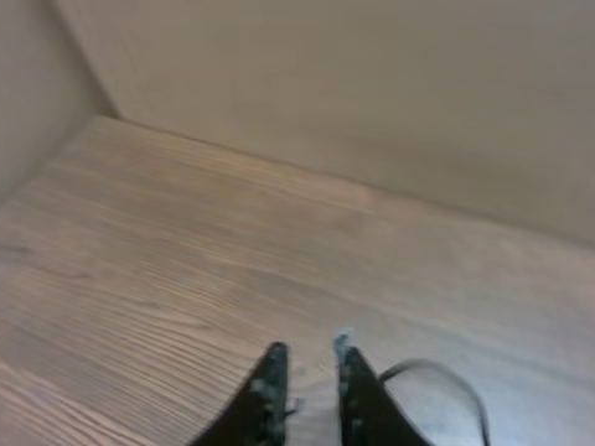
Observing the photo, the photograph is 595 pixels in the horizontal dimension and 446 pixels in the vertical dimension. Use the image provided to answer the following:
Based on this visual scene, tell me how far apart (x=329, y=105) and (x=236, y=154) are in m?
0.194

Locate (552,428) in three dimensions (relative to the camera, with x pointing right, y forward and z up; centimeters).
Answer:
(23.3, 35.1, -18.8)

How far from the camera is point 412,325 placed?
0.424 meters

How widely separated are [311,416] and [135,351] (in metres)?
0.207

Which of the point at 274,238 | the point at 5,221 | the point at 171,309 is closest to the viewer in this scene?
the point at 171,309

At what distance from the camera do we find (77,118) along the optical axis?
699mm

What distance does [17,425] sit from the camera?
42.0cm

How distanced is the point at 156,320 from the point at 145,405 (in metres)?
0.092

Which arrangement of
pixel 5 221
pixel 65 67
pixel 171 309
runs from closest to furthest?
pixel 171 309, pixel 5 221, pixel 65 67

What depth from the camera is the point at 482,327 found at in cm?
41.2

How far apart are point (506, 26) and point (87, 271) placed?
529 millimetres

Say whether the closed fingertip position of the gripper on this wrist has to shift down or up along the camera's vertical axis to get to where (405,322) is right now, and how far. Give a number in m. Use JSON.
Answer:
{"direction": "down", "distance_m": 0.073}

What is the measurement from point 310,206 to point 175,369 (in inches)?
9.91

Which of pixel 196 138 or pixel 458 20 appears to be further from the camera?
pixel 196 138

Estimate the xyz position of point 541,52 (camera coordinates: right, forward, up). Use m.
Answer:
(0.200, 0.318, 0.140)

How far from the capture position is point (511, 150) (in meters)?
0.403

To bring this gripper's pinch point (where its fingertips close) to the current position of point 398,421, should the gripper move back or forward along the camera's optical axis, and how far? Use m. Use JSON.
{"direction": "back", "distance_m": 0.035}

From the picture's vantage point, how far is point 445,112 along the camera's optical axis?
404mm

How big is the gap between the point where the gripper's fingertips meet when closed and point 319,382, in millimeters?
334

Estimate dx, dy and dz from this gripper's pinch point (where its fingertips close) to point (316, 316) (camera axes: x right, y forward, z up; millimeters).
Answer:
(17, 349, -69)

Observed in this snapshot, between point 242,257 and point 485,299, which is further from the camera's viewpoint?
point 242,257

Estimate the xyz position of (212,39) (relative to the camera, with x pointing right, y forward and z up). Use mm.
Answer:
(-97, 468, 212)

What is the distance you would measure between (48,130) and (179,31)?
320 millimetres

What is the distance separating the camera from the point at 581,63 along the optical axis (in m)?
0.310

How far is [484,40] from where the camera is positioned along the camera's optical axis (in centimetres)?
33.2

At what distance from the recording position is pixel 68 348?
46.3 cm

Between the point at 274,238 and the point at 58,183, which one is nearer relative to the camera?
the point at 274,238
